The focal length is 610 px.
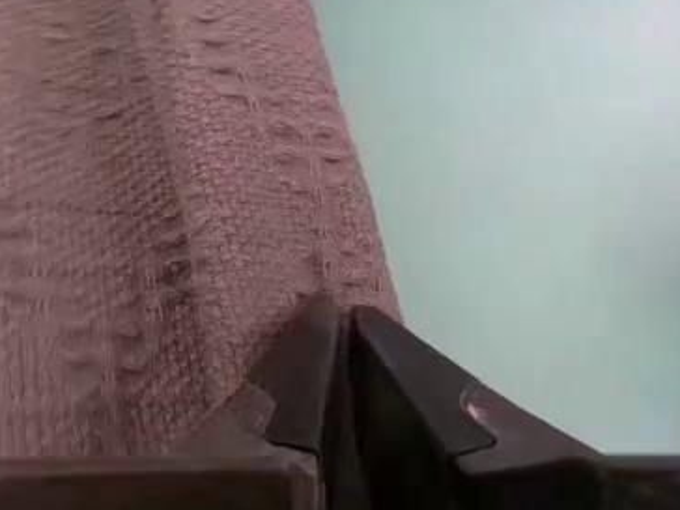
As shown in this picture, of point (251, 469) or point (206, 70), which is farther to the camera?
point (206, 70)

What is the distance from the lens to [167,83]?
0.117m

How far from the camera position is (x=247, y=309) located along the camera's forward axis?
0.104 meters

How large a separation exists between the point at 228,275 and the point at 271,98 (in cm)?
3.9

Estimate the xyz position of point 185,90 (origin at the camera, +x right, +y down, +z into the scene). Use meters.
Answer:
(-0.031, -0.033, 0.117)

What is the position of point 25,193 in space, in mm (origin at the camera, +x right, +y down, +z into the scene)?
(-58, -11, 106)

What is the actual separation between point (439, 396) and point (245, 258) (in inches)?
1.88

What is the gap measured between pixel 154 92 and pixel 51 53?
24 millimetres

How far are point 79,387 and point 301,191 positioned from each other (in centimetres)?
5.2

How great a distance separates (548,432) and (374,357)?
0.026 meters

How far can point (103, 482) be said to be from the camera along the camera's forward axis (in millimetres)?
35

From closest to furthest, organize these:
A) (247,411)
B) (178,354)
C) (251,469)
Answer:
(251,469), (247,411), (178,354)

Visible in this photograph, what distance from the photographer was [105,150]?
11.2cm

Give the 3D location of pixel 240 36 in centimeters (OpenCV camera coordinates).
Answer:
(-2.1, -4.6, 12.4)

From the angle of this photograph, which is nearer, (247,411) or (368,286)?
(247,411)

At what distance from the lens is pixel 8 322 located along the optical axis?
97 mm

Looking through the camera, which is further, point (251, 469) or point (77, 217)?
point (77, 217)

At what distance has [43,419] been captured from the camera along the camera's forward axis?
0.308 feet

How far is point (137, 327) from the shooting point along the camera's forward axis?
102 millimetres

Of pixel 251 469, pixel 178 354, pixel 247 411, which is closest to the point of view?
pixel 251 469

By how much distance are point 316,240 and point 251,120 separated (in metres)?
0.028

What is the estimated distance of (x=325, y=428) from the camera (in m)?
0.067

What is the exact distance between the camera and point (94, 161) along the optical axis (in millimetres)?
111
